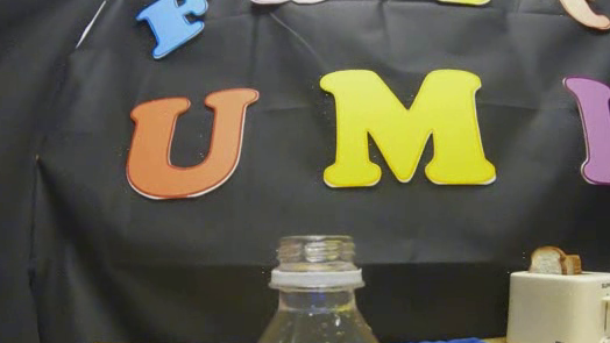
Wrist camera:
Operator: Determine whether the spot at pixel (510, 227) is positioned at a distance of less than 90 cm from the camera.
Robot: yes
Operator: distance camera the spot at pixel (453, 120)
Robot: 69.5 cm
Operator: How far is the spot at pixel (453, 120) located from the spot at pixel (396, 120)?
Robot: 11.6 cm
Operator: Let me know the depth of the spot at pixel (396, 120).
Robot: 69.8 cm
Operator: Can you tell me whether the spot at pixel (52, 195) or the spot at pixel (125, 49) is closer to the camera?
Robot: the spot at pixel (52, 195)
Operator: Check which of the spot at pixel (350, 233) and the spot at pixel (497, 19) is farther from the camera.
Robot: the spot at pixel (497, 19)
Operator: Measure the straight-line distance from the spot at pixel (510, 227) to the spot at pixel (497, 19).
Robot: 62.0 cm
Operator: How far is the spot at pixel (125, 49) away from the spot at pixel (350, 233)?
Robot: 78.9 cm
